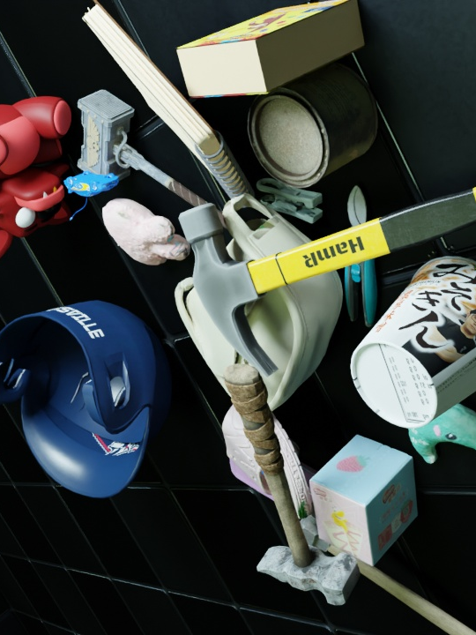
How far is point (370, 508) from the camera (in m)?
0.871
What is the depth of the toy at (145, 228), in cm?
97.4
